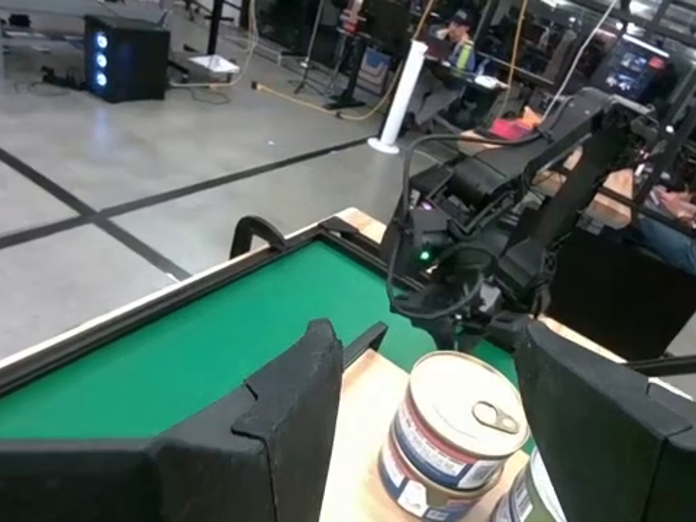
the blue-and-red labelled round tin at x=458, y=422 span across - 3.0 inches.
